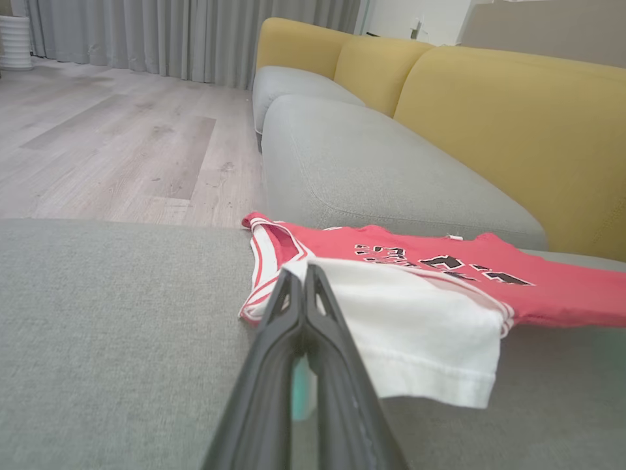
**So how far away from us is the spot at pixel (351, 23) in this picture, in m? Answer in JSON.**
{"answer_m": 3.19}

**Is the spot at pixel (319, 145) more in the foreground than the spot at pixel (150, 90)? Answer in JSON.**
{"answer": true}

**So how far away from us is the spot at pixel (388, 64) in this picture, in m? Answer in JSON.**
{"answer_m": 1.65}

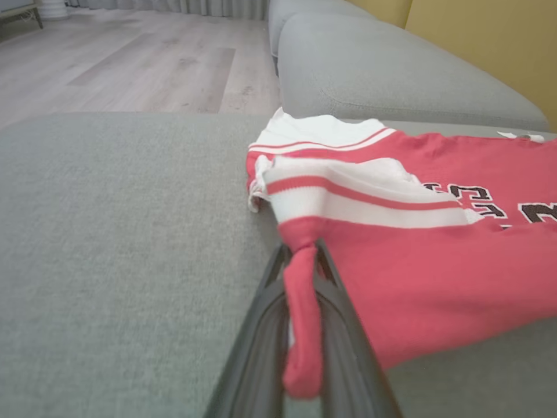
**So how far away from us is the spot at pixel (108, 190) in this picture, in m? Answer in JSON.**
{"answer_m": 0.22}

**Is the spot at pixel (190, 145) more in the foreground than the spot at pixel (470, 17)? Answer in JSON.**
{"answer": true}

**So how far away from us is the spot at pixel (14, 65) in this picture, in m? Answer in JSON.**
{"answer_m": 1.51}

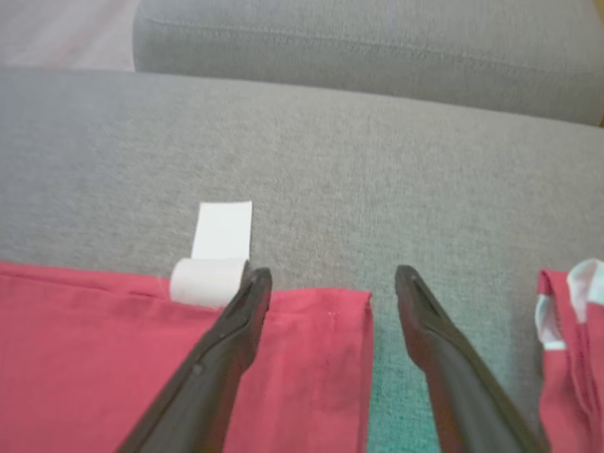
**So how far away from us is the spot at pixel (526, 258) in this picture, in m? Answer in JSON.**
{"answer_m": 0.14}

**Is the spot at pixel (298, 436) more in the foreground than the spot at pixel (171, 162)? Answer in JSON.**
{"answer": true}

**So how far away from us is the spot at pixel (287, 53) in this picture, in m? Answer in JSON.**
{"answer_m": 0.32}

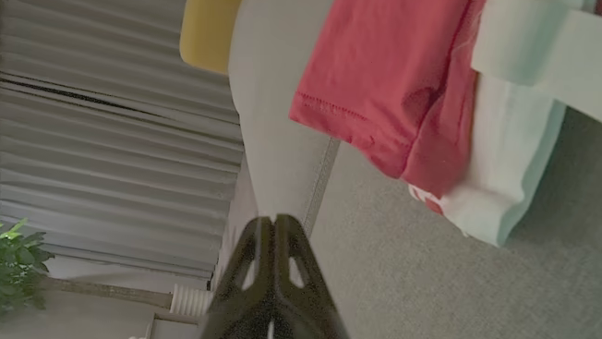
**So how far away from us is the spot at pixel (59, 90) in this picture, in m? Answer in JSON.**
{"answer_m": 3.46}

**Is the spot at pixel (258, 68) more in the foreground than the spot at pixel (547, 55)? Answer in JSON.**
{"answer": false}

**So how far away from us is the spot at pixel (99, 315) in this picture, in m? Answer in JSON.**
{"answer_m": 3.35}

